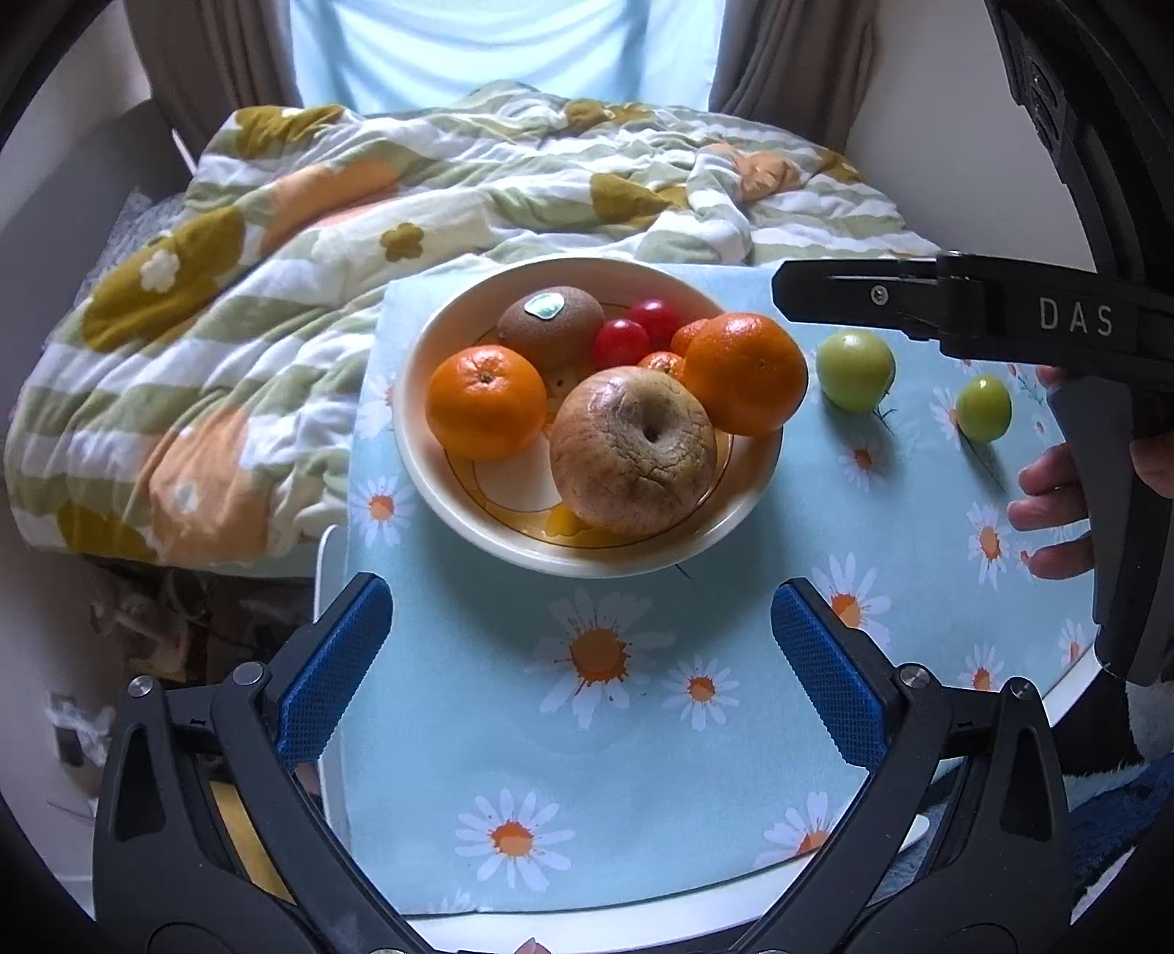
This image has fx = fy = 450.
[request] check: width of the orange @ [486, 395] < 3 cm? Format: JSON
[reply] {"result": false}
[request] distance camera the orange @ [486, 395]
(Unit: centimeters) Format: JSON
[reply] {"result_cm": 19.6}
[request] Camera distance of the kiwi? (Unit: centimeters) Format: JSON
[reply] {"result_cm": 23.3}
